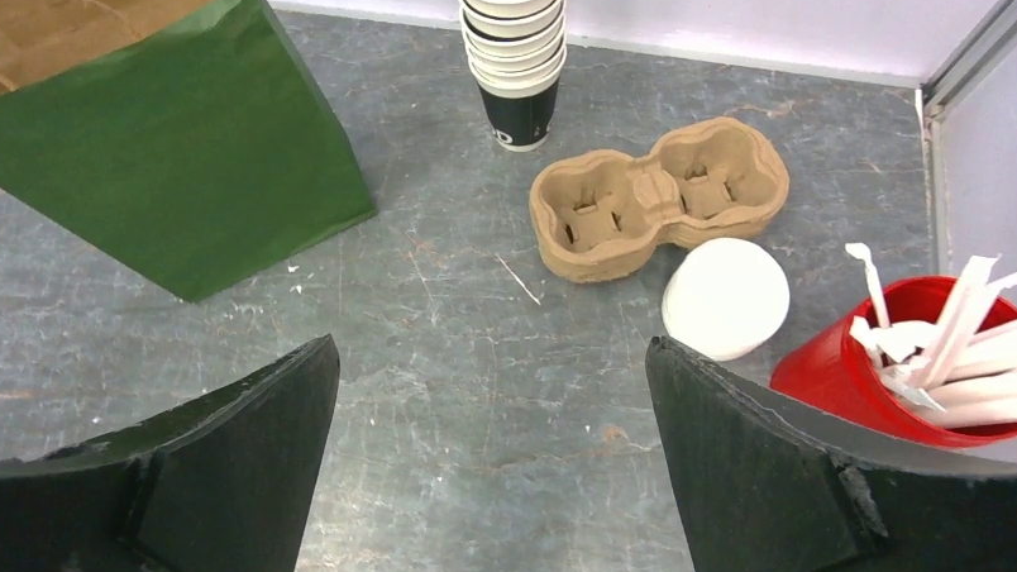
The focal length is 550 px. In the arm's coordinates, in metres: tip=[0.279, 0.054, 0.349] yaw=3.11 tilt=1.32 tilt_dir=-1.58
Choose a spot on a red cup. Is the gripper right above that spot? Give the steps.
Red cup: pixel (825, 373)
Where the gripper would land: (532, 475)
Gap right in the picture ≈ 0.210 m
Gap up in the picture ≈ 0.056 m
Picture right, in the arm's axes = (cos(yaw), sin(yaw)) = (cos(3.11), sin(3.11)) = (-1.000, 0.032)
Picture up, in the arm's axes = (-sin(yaw), cos(yaw)) = (-0.032, -1.000)
Move = gap right * picture right + gap up * picture up = 0.210 * (-1.000, 0.032) + 0.056 * (-0.032, -1.000) = (-0.212, -0.049) m
Goal = tip + move = (0.279, 0.054) + (-0.212, -0.049) = (0.067, 0.005) m
Distance to move = sqrt((-0.212)^2 + (-0.049)^2) = 0.218 m
Lined up (within 0.02 m)? 0.218 >= 0.02, so no
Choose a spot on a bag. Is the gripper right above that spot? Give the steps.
Bag: pixel (162, 136)
Where the gripper would land: (532, 475)
Gap right in the picture ≈ -0.245 m
Gap up in the picture ≈ 0.206 m
Picture right, in the arm's axes = (cos(yaw), sin(yaw)) = (cos(3.11), sin(3.11)) = (-1.000, 0.032)
Picture up, in the arm's axes = (-sin(yaw), cos(yaw)) = (-0.032, -1.000)
Move = gap right * picture right + gap up * picture up = -0.245 * (-1.000, 0.032) + 0.206 * (-0.032, -1.000) = (0.238, -0.214) m
Goal = tip + move = (0.279, 0.054) + (0.238, -0.214) = (0.517, -0.160) m
Distance to move = sqrt(0.238^2 + (-0.214)^2) = 0.320 m
Lined up (within 0.02 m)? 0.320 >= 0.02, so no
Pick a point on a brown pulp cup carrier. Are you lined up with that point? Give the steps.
Brown pulp cup carrier: pixel (616, 203)
Where the gripper would land: (532, 475)
Gap right in the picture ≈ 0.087 m
Gap up in the picture ≈ 0.236 m
Picture right, in the arm's axes = (cos(yaw), sin(yaw)) = (cos(3.11), sin(3.11)) = (-1.000, 0.032)
Picture up, in the arm's axes = (-sin(yaw), cos(yaw)) = (-0.032, -1.000)
Move = gap right * picture right + gap up * picture up = 0.087 * (-1.000, 0.032) + 0.236 * (-0.032, -1.000) = (-0.095, -0.233) m
Goal = tip + move = (0.279, 0.054) + (-0.095, -0.233) = (0.184, -0.179) m
Distance to move = sqrt((-0.095)^2 + (-0.233)^2) = 0.252 m
Lined up (within 0.02 m)? 0.252 >= 0.02, so no
